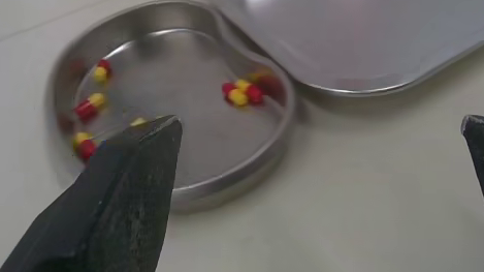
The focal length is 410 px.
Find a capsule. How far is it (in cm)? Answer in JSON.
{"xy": [89, 108], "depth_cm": 22.2}
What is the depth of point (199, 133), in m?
0.211
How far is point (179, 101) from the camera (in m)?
0.231
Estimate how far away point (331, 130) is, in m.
0.204
